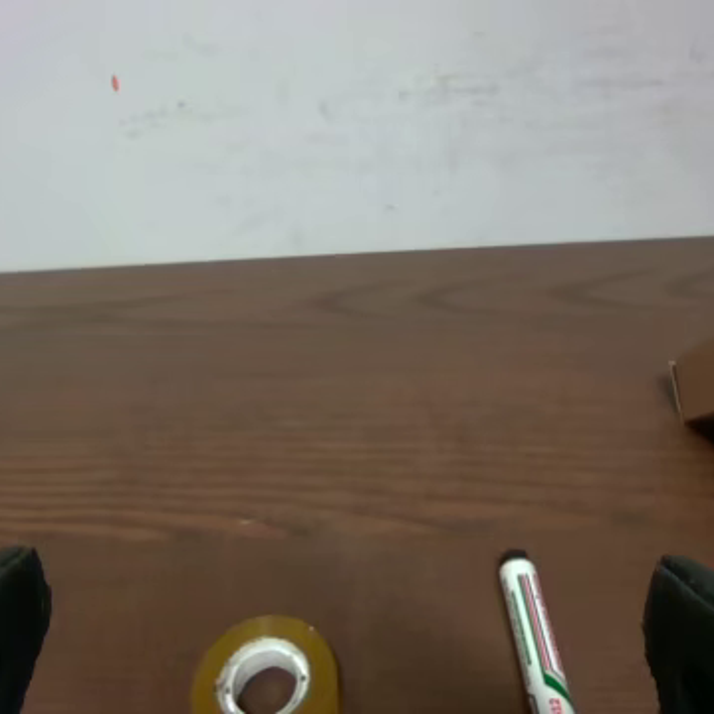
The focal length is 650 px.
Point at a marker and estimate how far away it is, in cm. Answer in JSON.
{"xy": [518, 574], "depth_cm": 27.3}
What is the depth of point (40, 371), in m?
0.468
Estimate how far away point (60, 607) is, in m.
0.293
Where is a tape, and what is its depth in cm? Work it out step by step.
Pixel: (270, 641)
Edges: (201, 664), (334, 664)
Size in pixels = 334 - 201 = 133 px
Real size ≈ 5.1 cm
Depth = focal length × real size / size in pixels = 650 × 5.1 / 133 = 24.9 cm
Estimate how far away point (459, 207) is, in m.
0.569
